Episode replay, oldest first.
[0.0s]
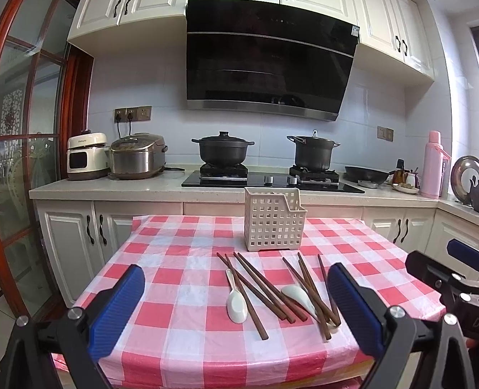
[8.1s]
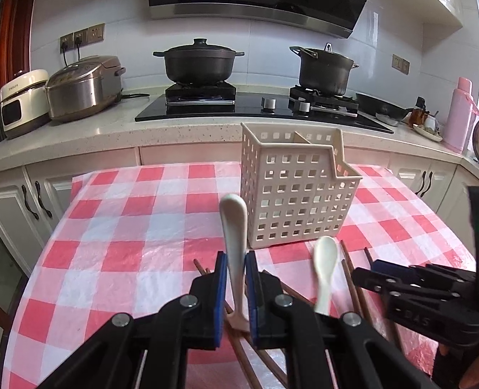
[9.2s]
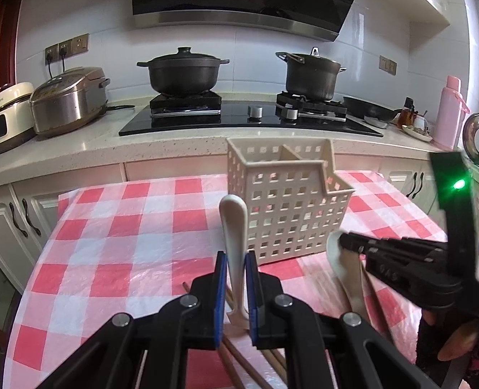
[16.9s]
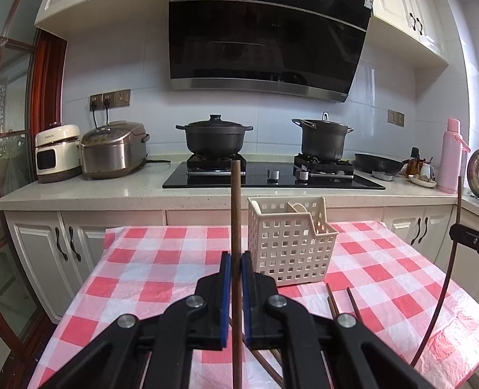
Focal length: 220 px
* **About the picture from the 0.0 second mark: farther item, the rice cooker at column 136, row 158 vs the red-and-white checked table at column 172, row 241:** the rice cooker
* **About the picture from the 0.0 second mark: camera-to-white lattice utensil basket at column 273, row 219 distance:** 52 cm
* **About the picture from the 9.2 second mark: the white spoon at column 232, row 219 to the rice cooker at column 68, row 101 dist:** 72 cm
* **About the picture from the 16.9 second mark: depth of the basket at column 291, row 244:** 34 cm
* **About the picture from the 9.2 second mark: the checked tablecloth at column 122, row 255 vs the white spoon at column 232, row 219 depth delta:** 17 cm
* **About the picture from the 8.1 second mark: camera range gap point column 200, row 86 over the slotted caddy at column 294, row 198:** 37 cm
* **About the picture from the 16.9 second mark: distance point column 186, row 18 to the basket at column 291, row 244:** 93 cm
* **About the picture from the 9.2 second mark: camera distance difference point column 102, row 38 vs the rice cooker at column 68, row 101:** 17 cm
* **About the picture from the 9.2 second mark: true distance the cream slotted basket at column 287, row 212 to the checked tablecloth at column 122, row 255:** 23 cm
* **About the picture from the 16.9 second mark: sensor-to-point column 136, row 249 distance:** 47 cm
